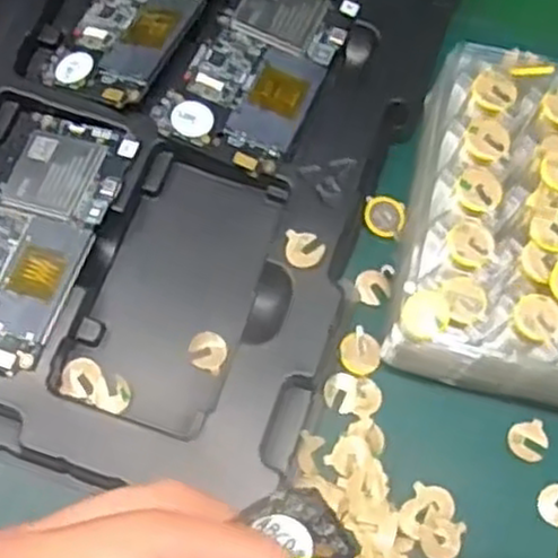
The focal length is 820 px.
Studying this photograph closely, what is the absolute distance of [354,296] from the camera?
39.4cm

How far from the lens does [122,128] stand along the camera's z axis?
0.394 meters

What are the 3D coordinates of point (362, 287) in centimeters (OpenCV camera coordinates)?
(4.0, 0.4, 39.5)

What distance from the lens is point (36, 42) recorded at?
16.47 inches

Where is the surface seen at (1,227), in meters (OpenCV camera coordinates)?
(-0.132, -0.024, 0.384)

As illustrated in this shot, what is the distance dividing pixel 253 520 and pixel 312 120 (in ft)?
0.738

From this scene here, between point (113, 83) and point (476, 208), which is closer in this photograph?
point (476, 208)

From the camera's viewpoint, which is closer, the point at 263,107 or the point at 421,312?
the point at 421,312

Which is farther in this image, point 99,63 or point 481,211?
point 99,63

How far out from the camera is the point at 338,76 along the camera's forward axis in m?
0.419

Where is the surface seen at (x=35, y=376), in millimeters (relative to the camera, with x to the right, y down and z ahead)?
(-106, 43, 354)

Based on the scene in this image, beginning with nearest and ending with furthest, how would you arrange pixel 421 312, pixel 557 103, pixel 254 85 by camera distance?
pixel 421 312
pixel 557 103
pixel 254 85

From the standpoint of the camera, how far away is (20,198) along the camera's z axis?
1.275ft

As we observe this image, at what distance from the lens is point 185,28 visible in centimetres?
41.6

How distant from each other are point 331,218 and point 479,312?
8.7 centimetres

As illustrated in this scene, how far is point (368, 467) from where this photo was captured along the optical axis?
0.364 metres

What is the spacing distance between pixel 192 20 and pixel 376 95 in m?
0.101

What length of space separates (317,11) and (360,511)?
0.256 metres

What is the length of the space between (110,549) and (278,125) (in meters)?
0.241

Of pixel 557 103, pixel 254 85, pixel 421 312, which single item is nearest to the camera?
pixel 421 312

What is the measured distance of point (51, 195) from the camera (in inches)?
15.21

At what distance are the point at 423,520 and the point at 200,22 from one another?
0.869 ft

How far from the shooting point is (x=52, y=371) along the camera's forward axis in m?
0.359
